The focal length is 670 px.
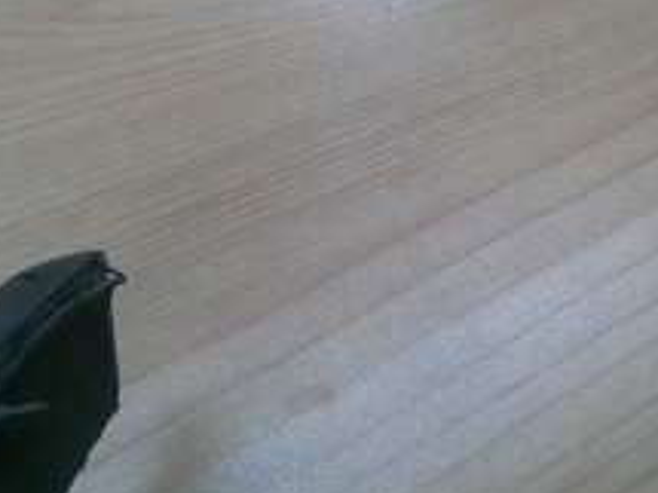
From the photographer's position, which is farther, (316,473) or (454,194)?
(454,194)

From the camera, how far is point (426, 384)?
130 mm

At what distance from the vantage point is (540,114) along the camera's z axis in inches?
6.43

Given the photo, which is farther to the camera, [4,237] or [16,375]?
[4,237]

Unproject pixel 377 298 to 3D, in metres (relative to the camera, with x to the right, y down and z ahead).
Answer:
(0.010, 0.011, 0.138)

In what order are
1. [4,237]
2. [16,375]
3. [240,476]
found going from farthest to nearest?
[4,237], [240,476], [16,375]

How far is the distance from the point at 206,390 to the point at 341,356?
0.027 m

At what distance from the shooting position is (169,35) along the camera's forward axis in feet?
0.574

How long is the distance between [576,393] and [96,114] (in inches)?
4.93

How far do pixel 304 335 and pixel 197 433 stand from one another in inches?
1.10

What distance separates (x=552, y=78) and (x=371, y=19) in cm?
5.0

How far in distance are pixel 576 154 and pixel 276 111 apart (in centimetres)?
7.3

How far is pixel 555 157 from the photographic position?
0.515 feet

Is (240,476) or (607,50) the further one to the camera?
(607,50)

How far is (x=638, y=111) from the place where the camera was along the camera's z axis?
0.539 ft

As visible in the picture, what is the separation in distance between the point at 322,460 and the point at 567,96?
0.108m

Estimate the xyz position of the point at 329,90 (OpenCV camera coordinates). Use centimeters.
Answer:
(0.0, -3.9, 16.6)

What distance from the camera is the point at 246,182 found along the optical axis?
0.152 m

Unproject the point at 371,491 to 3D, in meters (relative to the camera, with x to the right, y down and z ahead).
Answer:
(0.008, 0.044, 0.120)

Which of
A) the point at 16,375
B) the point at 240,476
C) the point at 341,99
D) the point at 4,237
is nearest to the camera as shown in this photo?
the point at 16,375

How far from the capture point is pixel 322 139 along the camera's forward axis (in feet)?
0.521

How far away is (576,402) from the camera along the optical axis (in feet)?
0.420

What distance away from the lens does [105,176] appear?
0.501 feet
